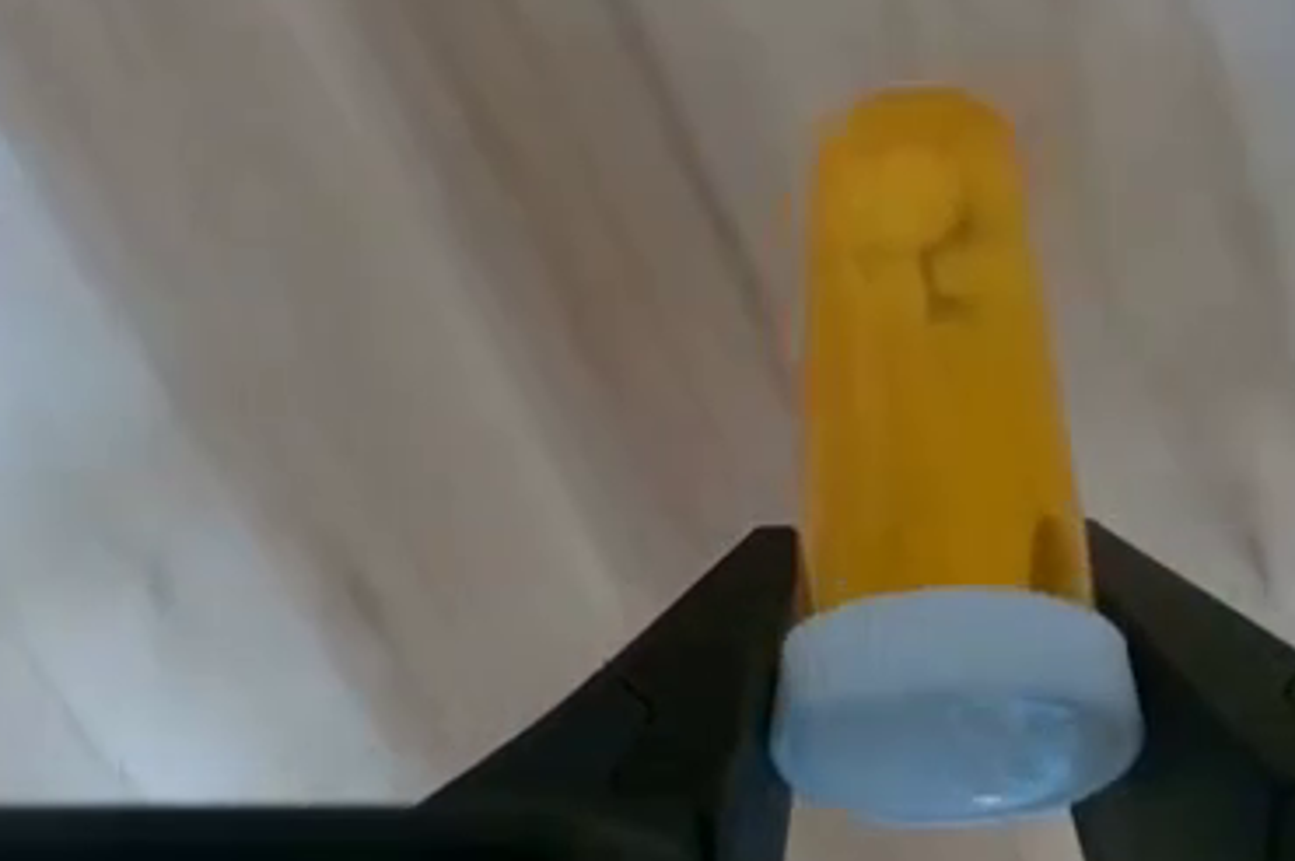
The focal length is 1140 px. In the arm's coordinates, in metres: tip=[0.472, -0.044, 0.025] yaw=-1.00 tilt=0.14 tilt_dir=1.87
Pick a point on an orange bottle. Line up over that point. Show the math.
Orange bottle: at (939, 344)
Going straight down, the gripper lands at: (908, 571)
Error right in the image ≈ 0.002 m
Error up in the image ≈ 0.026 m
Image right, in the arm's axes = (cos(yaw), sin(yaw)) = (cos(-1.00), sin(-1.00)) = (0.540, -0.841)
Image up, in the arm's axes = (-sin(yaw), cos(yaw)) = (0.841, 0.540)
Move = error right · image right + error up · image up = 0.002 · (0.540, -0.841) + 0.026 · (0.841, 0.540) = (0.023, 0.012) m
Target = tip + move = (0.472, -0.044) + (0.023, 0.012) = (0.495, -0.032) m
Distance to move = √(0.023² + 0.012²) = 0.026 m
Lined up already (within 0.02 m)? 0.026 ≥ 0.02, so no
